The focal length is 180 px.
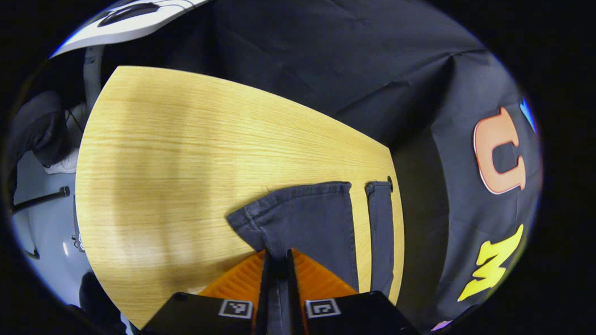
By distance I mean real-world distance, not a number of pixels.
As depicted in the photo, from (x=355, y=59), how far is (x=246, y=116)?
509mm

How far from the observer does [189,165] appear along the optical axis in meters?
0.117

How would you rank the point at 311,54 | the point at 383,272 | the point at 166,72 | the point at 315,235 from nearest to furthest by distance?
the point at 166,72, the point at 315,235, the point at 383,272, the point at 311,54

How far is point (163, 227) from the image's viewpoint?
8.9 centimetres

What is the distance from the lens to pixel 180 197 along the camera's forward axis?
0.105m

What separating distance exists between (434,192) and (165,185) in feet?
2.132

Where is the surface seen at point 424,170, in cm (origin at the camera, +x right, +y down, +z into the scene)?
(42.0, 0.0, 48.8)

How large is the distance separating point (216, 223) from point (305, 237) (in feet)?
0.300

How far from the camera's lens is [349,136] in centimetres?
32.9

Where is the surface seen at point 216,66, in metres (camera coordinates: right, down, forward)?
(-0.256, -0.389, 0.465)

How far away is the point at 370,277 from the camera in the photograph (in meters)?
0.259

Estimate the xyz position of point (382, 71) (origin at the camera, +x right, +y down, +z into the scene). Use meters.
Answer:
(0.294, -0.373, 0.485)

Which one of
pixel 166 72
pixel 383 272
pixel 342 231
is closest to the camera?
pixel 166 72

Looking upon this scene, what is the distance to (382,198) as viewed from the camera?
35.0 centimetres

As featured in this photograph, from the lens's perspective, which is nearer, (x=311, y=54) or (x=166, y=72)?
(x=166, y=72)

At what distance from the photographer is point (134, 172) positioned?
84 millimetres

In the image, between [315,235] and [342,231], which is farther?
[342,231]

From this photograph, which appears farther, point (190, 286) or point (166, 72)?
point (166, 72)

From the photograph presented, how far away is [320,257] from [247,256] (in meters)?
0.086

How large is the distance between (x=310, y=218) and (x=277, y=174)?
2.48 inches

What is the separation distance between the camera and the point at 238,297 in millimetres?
66

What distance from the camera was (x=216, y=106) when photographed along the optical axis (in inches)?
5.78

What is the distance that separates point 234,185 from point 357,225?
0.681 feet
